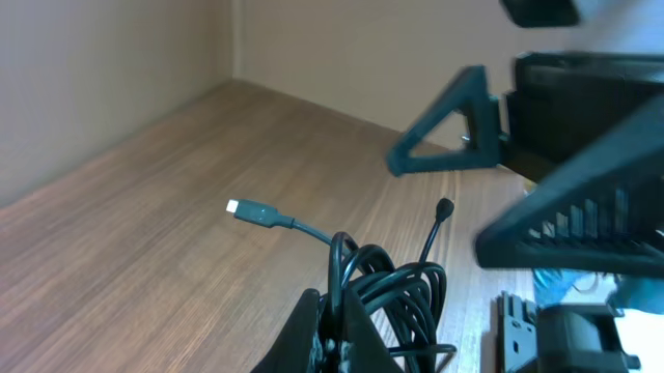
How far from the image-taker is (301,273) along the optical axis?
1.637 feet

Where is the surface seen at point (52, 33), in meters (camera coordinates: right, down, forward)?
(-0.421, -0.231, 0.500)

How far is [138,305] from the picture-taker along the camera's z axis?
42.5cm

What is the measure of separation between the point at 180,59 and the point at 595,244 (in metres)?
0.832

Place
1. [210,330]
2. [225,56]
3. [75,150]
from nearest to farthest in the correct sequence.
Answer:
[210,330] < [75,150] < [225,56]

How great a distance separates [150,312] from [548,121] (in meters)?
0.463

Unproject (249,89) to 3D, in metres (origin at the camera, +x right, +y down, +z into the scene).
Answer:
(-0.227, -0.267, 0.916)

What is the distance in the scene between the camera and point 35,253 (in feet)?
1.505

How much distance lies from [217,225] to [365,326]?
0.513 meters

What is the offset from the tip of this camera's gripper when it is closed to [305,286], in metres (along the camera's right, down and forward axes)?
(-0.038, 0.109, 0.388)

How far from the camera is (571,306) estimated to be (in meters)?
0.328

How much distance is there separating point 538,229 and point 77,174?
0.698 m

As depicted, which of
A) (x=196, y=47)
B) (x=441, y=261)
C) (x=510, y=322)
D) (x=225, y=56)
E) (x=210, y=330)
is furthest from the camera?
(x=225, y=56)

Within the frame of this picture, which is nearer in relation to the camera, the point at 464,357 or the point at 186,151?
the point at 464,357

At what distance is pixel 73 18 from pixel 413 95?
66.8 cm

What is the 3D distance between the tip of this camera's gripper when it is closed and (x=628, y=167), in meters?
0.100

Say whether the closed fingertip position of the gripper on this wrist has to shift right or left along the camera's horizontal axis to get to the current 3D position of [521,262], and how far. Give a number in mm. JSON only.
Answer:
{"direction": "right", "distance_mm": 67}

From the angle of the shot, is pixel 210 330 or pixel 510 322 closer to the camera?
pixel 210 330

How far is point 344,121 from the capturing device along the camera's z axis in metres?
0.860

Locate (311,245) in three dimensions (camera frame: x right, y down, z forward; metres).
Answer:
(-0.033, 0.093, 0.543)

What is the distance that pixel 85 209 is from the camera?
528mm

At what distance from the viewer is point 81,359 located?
37.1 centimetres

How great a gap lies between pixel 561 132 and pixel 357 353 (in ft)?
0.527

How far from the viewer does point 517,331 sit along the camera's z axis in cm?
44.7

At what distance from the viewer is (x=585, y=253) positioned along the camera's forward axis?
115 mm

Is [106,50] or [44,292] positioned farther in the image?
[106,50]

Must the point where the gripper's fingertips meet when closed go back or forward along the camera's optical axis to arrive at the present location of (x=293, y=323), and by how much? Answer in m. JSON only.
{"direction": "back", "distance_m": 0.025}
